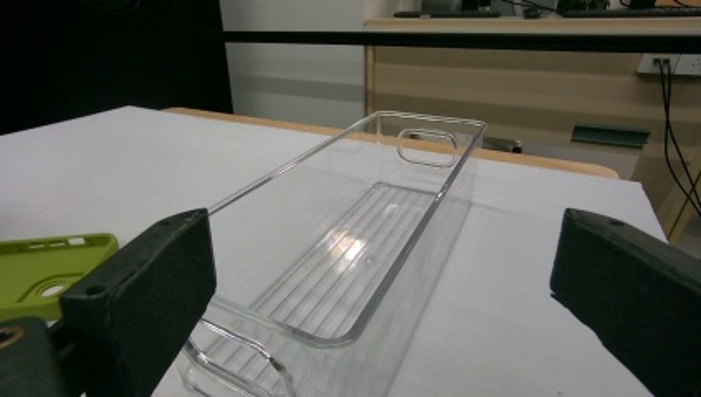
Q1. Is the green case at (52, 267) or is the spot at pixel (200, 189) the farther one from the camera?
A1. the spot at pixel (200, 189)

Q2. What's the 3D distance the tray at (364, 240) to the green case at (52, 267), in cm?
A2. about 21.9 centimeters

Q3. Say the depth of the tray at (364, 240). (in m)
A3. about 0.274 meters

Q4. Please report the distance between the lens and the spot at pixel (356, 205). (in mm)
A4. about 321 millimeters

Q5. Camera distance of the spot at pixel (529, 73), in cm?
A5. about 125.9 centimeters

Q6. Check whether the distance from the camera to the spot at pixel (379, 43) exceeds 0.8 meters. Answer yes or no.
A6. yes

